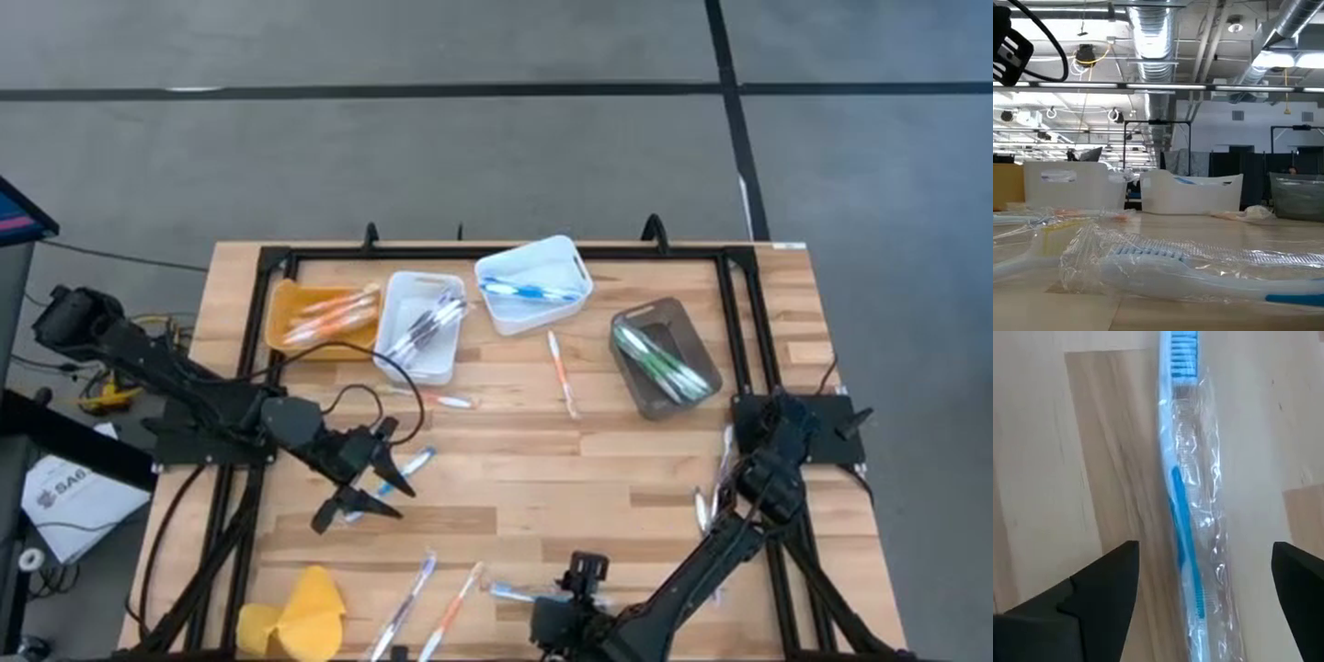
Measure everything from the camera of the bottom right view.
The fingertips would draw level with the blue-handled toothbrush at (1182, 510) after a forward move of 1.7 cm.
You point straight at the blue-handled toothbrush at (1182, 510) after moving 0.9 cm to the left and 1.0 cm up.
